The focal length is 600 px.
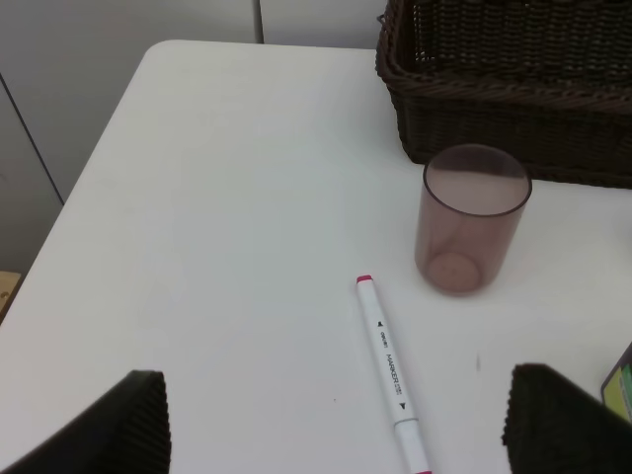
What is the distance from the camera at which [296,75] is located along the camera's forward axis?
1.890ft

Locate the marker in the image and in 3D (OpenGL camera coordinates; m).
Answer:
(390, 371), at (0.045, -0.082, -0.358)

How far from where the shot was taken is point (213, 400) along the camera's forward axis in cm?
36.2

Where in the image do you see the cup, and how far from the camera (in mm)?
(471,217), 340 mm

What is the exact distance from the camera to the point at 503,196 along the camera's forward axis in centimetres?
36.4

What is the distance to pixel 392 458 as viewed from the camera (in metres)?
0.336

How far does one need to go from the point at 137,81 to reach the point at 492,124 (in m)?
0.335

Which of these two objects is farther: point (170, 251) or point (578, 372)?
point (170, 251)

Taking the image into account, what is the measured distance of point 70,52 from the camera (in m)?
0.688

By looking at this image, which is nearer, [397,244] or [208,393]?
[208,393]

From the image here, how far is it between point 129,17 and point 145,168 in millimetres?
235

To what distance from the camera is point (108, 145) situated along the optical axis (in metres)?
0.516

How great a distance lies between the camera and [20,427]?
1.162 ft

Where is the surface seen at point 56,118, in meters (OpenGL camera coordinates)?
(-0.329, 0.148, -0.775)

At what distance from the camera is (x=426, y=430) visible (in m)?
0.346

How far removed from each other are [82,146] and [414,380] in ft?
2.006

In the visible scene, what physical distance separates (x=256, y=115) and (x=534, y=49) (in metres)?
0.267

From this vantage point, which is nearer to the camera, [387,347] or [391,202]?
[387,347]

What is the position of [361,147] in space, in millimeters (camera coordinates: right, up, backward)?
(40, 73, -507)
